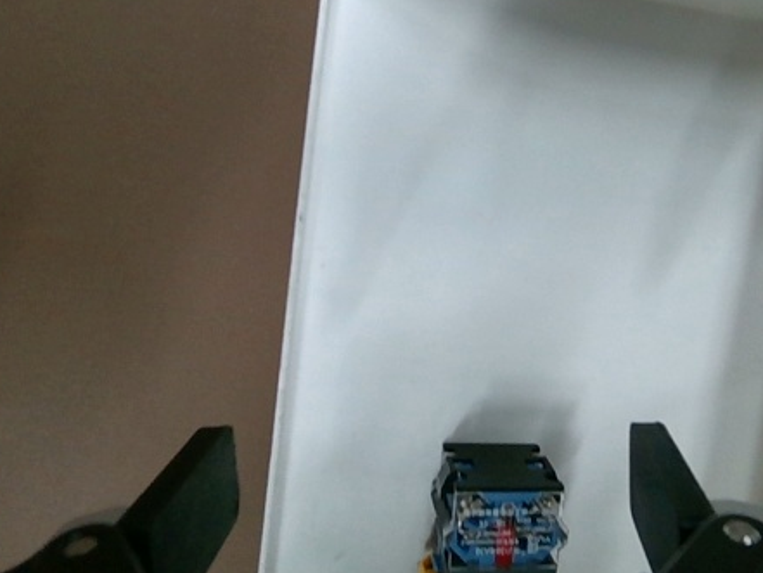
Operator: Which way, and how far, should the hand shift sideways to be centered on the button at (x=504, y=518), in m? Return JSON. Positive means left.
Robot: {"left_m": -0.019}
